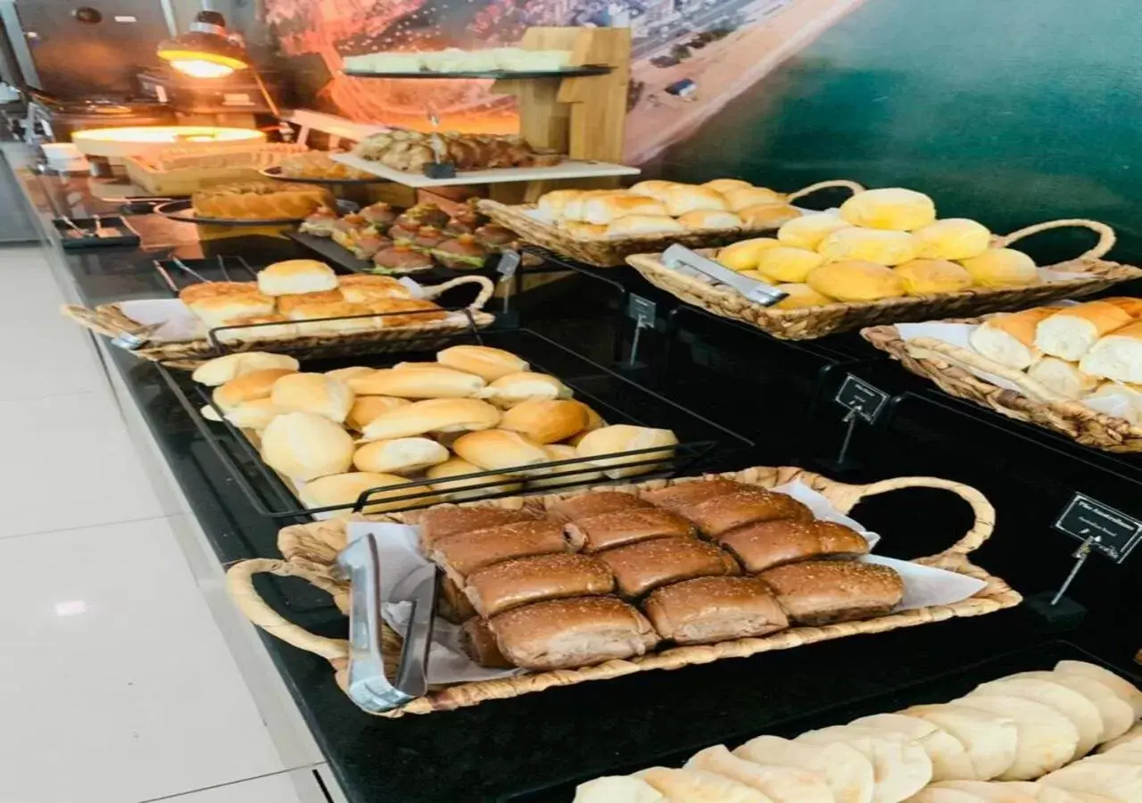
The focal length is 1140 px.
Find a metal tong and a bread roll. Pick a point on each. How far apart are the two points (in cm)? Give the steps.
Metal tong: pixel (371, 625), depth ≈ 60.5 cm
Bread roll: pixel (572, 633), depth ≈ 65.0 cm
Offset in the image plane ≈ 10.8 cm
Depth offset = 65.0 − 60.5 = 4.5 cm
Distance = √(offset in the image plane² + depth offset²) = √(10.8² + 4.5²) = 11.7 cm
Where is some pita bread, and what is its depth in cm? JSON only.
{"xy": [1056, 701], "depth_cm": 65.7}
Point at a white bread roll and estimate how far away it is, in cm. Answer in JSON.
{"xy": [432, 418], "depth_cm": 94.3}
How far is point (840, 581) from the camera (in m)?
0.709
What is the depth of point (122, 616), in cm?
124.1
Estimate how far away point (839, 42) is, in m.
1.224
